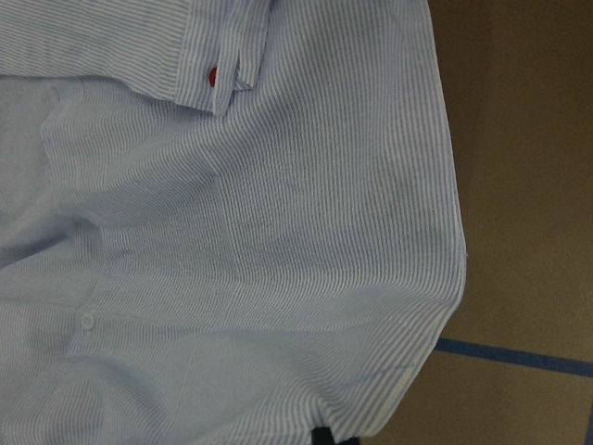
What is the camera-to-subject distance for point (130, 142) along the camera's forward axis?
28.4 centimetres

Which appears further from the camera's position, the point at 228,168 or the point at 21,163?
the point at 21,163

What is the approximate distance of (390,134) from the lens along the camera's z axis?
0.216 metres

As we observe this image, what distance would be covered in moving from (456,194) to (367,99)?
2.60 inches

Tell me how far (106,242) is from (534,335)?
0.303m

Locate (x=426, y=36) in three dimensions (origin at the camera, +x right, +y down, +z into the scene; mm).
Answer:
(59, -85, 196)

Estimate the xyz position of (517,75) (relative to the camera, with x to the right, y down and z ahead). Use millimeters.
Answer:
(100, -66, 194)

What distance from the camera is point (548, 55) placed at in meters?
0.186

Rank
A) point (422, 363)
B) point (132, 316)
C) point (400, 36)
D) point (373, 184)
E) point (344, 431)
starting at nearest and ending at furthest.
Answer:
point (344, 431) → point (422, 363) → point (400, 36) → point (373, 184) → point (132, 316)

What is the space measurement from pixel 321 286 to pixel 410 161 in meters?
0.092

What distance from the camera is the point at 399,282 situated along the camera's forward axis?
22.9 centimetres

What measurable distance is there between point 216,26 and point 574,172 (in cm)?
19.8

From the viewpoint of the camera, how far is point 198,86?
244 millimetres

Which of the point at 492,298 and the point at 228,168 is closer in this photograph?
the point at 492,298

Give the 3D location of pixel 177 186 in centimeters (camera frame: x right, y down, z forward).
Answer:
(-7.9, -2.2, 28.0)

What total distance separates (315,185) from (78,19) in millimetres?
188

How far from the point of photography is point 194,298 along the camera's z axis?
12.13 inches

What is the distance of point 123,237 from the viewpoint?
1.080 feet

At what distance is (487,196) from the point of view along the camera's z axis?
0.219 m

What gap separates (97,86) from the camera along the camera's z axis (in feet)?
0.961

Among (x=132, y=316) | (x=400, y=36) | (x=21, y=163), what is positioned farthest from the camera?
(x=21, y=163)

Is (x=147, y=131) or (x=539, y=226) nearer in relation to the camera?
(x=539, y=226)

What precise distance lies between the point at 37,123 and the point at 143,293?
0.513 feet
